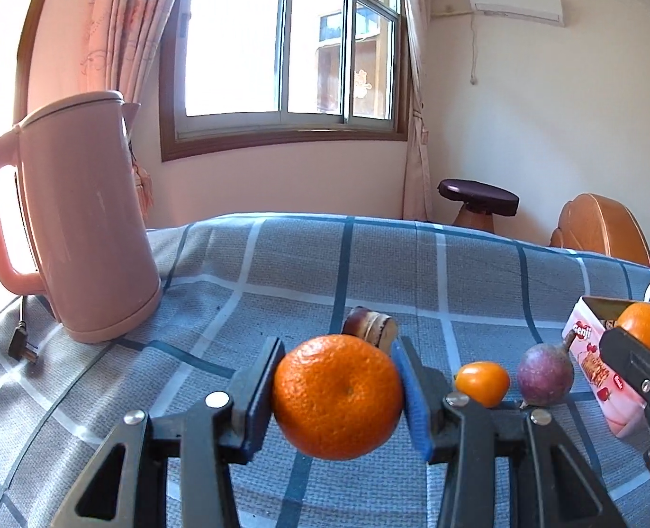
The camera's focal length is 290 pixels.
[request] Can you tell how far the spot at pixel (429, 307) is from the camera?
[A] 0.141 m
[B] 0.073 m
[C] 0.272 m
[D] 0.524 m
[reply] C
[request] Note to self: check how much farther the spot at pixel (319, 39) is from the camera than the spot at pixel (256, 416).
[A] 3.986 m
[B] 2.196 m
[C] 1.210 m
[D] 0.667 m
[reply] C
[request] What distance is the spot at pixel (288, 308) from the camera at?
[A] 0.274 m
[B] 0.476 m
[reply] A
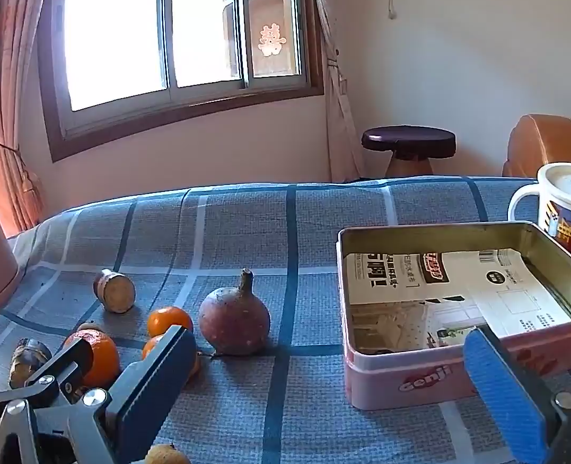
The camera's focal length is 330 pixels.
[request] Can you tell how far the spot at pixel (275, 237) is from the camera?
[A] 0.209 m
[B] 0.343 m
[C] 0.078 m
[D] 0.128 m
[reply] B
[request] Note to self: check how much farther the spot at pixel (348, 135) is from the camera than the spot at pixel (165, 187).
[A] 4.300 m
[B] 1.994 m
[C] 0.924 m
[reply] C
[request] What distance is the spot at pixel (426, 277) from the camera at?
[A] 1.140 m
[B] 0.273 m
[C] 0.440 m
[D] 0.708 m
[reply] B
